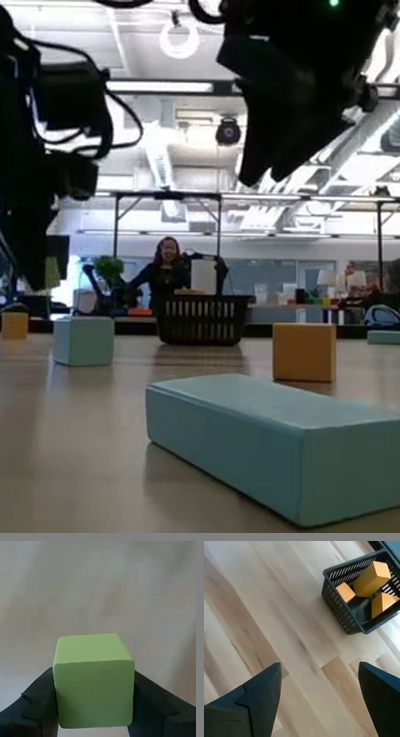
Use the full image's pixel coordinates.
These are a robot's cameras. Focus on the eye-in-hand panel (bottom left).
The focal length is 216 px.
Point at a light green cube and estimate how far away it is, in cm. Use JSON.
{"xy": [93, 679], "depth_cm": 8.0}
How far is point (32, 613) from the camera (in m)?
0.16
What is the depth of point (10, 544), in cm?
15.5
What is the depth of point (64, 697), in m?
0.08
